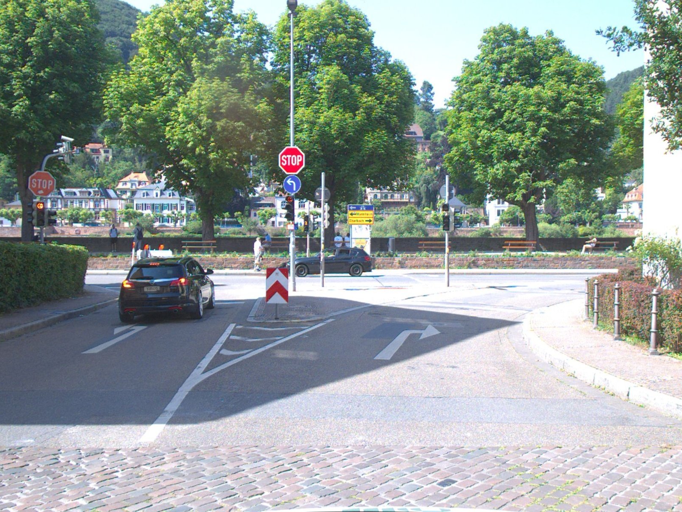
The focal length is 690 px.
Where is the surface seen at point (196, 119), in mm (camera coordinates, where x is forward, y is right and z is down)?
(40587, -8453, -7606)

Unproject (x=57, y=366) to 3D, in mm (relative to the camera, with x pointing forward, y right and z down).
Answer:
(9913, -4024, 1496)

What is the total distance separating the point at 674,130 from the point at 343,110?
32.6 m

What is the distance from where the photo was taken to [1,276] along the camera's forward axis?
52.8 ft

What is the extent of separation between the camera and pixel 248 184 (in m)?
41.5

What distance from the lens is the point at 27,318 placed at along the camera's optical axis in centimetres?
1601

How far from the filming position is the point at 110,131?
4047 centimetres

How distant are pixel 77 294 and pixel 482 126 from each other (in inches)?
1199

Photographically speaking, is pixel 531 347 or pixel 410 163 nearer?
pixel 531 347

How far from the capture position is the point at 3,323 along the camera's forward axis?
14.9 m

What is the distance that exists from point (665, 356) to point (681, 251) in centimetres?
734

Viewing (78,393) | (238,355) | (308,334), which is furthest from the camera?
(308,334)

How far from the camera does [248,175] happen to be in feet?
138

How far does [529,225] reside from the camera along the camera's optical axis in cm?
4725

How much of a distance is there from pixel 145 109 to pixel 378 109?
13476 mm

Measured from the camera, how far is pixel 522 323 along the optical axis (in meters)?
15.7

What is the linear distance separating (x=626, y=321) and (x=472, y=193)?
4182cm

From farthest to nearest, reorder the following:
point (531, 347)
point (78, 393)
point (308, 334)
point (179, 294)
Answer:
1. point (179, 294)
2. point (308, 334)
3. point (531, 347)
4. point (78, 393)

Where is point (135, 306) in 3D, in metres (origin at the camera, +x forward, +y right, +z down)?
(15.52, -4.59, 1.08)

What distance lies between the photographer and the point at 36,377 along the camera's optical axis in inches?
356

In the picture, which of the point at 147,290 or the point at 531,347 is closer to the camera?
the point at 531,347

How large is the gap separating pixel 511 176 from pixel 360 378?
37992 mm

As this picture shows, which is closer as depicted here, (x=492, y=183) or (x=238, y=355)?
(x=238, y=355)
